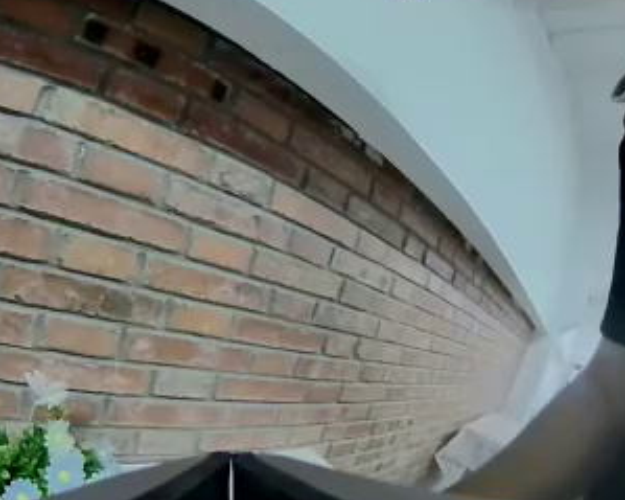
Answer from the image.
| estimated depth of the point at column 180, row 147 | 42.1 centimetres |
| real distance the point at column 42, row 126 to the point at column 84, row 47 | 12.2 centimetres |
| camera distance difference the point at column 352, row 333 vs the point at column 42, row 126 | 45.6 centimetres |
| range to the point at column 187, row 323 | 45.3 centimetres |
